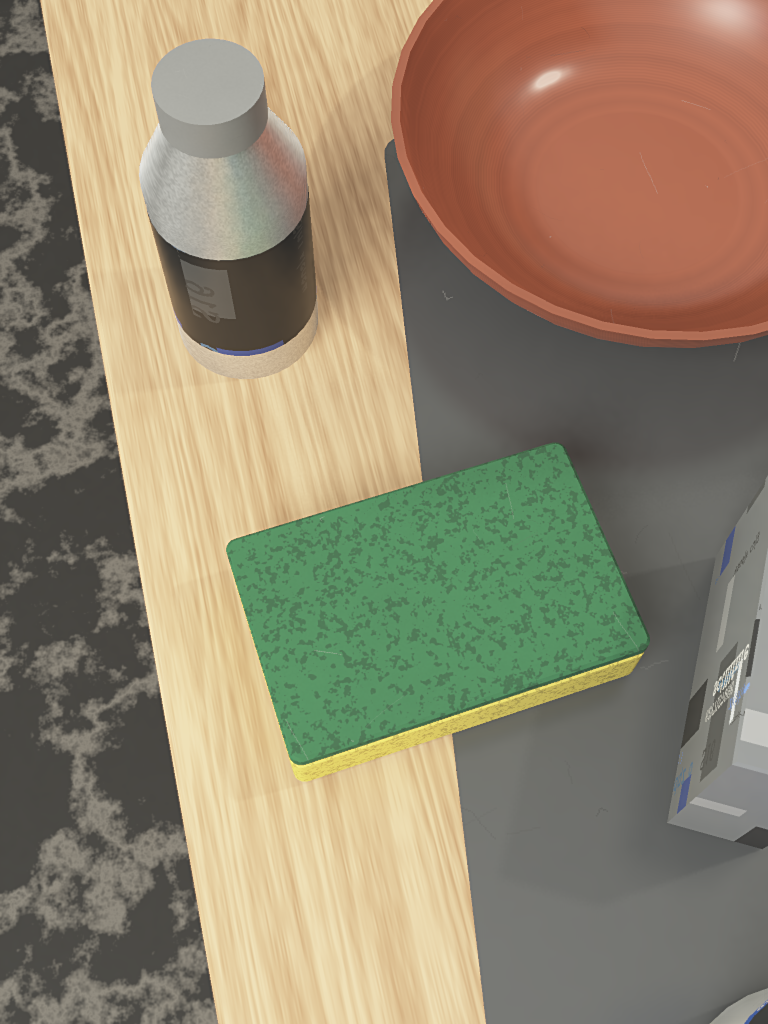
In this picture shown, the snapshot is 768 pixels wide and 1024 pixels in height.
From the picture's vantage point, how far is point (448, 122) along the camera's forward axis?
44.4 centimetres

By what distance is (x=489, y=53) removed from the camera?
456mm

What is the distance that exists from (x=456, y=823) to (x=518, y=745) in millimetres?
30

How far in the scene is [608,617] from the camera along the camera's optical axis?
35.8 cm

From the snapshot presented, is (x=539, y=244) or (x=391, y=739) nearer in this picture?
(x=391, y=739)

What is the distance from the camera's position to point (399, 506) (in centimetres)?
37.3

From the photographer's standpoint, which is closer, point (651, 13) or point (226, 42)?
point (226, 42)

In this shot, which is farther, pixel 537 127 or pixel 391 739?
pixel 537 127

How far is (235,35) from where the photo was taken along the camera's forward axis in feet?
1.600

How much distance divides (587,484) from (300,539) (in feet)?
0.329

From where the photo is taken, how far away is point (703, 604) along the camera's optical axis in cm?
38.9

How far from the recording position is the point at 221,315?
0.388 metres

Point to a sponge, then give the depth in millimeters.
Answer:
(434,609), 359 millimeters

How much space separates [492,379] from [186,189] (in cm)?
12.8

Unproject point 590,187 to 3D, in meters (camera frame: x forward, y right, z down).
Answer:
(0.452, 0.075, -0.118)

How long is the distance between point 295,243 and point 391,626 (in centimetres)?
11.8

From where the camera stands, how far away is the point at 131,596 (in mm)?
1363

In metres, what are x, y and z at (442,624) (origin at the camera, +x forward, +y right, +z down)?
(0.357, 0.017, 0.032)
